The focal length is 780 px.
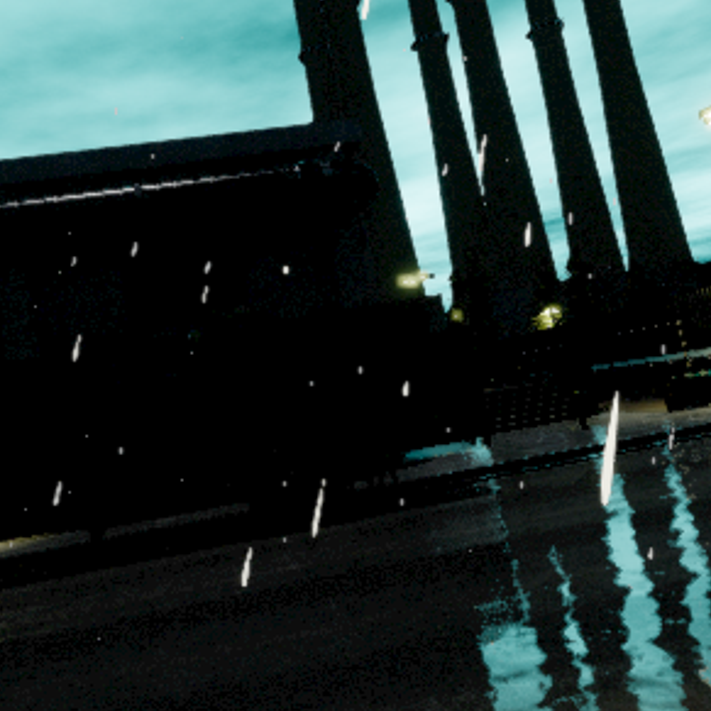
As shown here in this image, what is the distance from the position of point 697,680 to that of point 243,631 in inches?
200

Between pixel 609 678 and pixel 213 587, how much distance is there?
22.9 ft

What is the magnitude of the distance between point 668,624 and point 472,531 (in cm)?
589

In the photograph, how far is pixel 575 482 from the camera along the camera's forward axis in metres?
17.2

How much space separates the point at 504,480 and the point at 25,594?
11.0 m

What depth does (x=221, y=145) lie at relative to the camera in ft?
75.0

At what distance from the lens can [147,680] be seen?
8.15 meters

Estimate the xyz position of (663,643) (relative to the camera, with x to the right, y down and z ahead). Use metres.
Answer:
(2.61, 2.50, 7.34)

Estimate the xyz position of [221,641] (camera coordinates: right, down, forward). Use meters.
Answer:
(-1.65, 3.36, 9.22)

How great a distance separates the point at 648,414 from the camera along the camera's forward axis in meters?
28.5

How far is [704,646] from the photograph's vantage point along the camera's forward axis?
7.16 metres

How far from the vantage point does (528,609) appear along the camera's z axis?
884 centimetres

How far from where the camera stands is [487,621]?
8.61 meters

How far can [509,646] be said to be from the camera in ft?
25.5

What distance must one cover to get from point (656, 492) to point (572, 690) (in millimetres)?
8838

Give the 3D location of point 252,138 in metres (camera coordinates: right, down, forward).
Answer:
(-3.23, -6.58, 23.13)

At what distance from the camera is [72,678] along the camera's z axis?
8.58m

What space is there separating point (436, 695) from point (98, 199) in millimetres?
17981
